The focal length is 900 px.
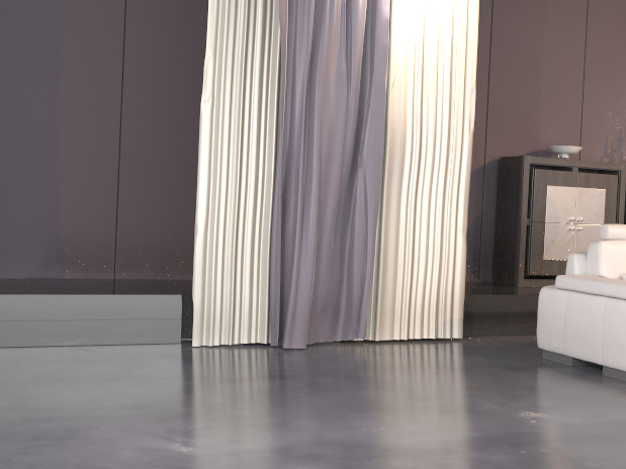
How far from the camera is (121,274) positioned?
253 inches

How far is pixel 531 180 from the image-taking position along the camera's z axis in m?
7.23

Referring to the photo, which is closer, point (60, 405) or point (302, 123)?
point (60, 405)

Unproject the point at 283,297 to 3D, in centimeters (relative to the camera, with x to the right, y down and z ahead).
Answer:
(-18, 39, 551)

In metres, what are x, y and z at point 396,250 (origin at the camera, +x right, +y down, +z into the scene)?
(0.56, 0.10, 5.93)

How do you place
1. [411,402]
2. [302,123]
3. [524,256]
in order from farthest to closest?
[524,256]
[302,123]
[411,402]

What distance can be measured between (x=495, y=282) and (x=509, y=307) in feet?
3.53

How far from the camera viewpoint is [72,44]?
6239 mm

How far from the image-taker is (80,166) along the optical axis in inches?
248

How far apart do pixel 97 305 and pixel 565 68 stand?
182 inches

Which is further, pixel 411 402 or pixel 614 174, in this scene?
pixel 614 174

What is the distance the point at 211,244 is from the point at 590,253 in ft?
7.61

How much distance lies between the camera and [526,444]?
134 inches

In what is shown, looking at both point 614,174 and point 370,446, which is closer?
point 370,446

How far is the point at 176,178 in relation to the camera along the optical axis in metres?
6.54

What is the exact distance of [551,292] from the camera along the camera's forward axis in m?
5.38

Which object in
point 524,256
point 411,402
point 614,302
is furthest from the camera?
point 524,256

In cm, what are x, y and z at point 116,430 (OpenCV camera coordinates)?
(-73, 74, 345)

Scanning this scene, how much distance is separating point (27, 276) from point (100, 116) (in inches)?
46.8

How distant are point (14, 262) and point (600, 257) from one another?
12.5 feet

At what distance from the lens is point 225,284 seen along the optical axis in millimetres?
5517

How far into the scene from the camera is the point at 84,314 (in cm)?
536

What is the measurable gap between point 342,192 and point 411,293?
0.88m
